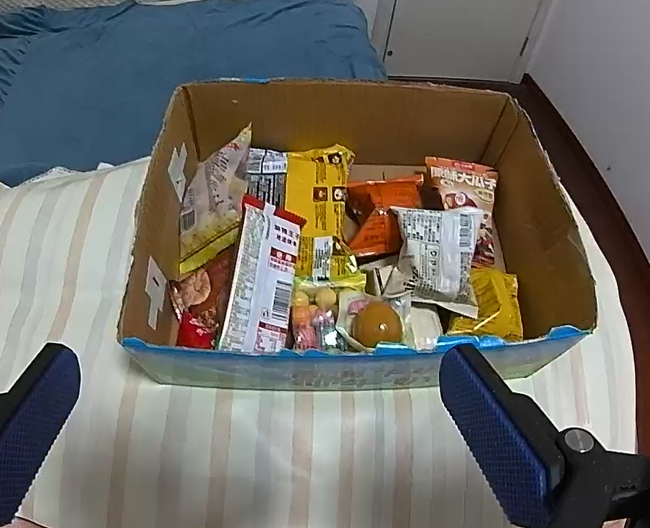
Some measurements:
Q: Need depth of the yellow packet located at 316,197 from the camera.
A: 418 millimeters
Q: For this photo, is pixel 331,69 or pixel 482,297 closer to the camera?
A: pixel 482,297
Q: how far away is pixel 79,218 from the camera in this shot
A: 409 millimeters
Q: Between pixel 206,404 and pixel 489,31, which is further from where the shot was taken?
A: pixel 489,31
